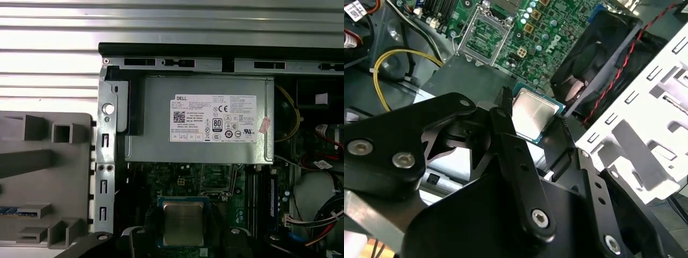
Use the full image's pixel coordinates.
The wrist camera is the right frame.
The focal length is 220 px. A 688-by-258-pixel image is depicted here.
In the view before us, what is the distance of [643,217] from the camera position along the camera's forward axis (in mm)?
91

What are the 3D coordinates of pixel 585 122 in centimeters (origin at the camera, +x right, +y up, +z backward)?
(6.1, 0.6, -18.9)

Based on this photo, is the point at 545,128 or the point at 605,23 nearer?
the point at 545,128

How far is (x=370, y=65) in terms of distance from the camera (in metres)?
0.314

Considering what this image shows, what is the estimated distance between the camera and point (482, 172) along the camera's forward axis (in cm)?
9.5

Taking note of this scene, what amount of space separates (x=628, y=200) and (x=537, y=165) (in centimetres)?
12.5

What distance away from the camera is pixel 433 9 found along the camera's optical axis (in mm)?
263

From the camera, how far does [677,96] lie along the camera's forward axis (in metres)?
0.341

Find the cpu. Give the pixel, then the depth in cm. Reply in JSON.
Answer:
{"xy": [533, 112], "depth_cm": 15.0}

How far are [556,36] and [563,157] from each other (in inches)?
8.41

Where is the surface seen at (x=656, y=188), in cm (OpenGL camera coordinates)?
(17.0, -7.2, -25.7)

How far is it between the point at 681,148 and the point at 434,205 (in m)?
0.473

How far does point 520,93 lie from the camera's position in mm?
142

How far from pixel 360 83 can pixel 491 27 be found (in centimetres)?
20.7

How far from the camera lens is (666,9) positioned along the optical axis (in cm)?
15.4

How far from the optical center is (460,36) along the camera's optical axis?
286 mm

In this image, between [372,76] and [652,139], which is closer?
[372,76]

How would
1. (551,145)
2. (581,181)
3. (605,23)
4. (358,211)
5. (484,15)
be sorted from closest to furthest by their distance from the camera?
(358,211) < (581,181) < (551,145) < (605,23) < (484,15)
